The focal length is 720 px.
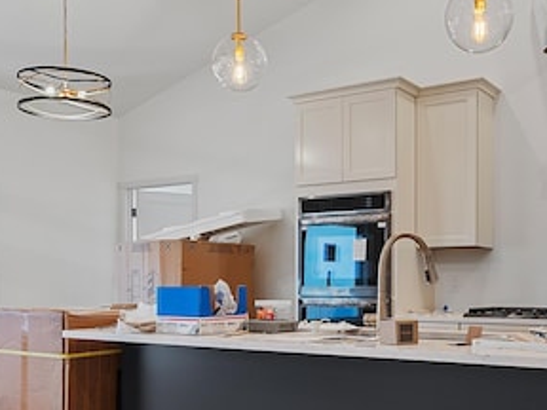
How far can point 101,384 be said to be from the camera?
3441 millimetres

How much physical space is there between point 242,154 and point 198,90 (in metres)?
0.80

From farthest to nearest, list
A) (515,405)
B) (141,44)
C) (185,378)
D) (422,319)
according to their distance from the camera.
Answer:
(141,44) → (422,319) → (185,378) → (515,405)

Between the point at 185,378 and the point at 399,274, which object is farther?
the point at 399,274

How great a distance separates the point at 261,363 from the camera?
2.87 meters

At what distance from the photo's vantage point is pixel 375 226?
4.91 m

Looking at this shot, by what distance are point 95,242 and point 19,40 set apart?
2081mm

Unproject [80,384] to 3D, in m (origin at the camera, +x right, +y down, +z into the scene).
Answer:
(-0.88, 0.83, 3.36)

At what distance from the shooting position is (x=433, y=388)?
2400 mm

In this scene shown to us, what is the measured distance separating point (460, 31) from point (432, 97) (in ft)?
7.07

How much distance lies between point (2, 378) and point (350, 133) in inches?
109

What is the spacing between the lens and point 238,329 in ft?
10.3

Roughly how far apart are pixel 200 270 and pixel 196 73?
2006mm

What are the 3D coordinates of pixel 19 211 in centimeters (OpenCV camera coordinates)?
(-217, 8, 653)

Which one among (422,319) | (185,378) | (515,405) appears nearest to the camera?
(515,405)

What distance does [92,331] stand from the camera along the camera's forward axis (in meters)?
3.28

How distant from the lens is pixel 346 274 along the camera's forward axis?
502cm

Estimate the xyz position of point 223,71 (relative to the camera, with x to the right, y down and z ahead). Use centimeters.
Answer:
(-22, -61, 344)

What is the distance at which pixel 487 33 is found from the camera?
2870mm

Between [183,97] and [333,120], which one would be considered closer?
[333,120]

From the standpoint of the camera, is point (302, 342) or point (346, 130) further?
point (346, 130)

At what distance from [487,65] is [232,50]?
2.42 metres

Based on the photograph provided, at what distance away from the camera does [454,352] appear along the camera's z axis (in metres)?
2.26
